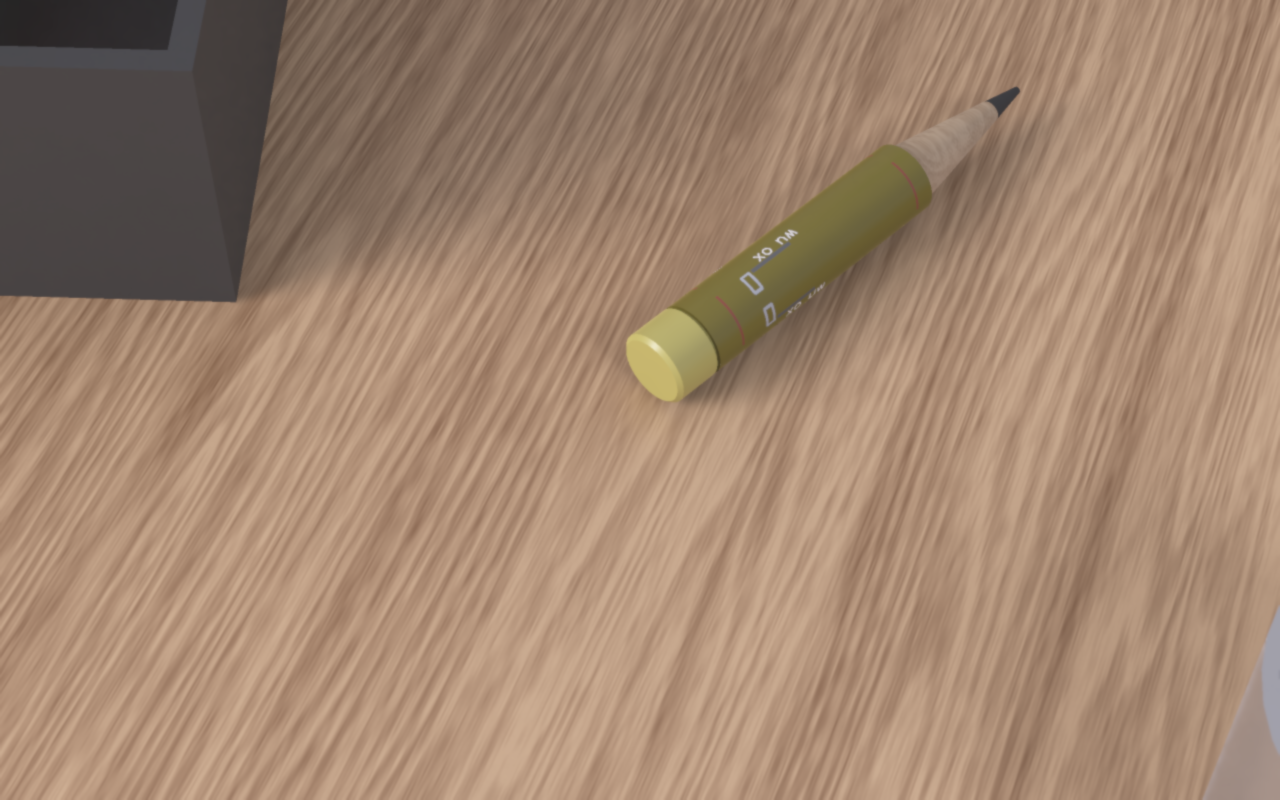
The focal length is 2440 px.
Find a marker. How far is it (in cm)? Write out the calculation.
Pixel: (801, 255)
Edge pixels: (805, 203), (852, 265)
Size in the image = sqrt((852 - 805)^2 + (265 - 203)^2) = 78 px
Real size: about 1.8 cm
Depth = focal length * real size / size in the image = 2440 * 1.8 / 78 = 56.3 cm
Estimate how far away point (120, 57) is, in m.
0.51
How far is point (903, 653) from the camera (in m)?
0.51
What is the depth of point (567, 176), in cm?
59.3
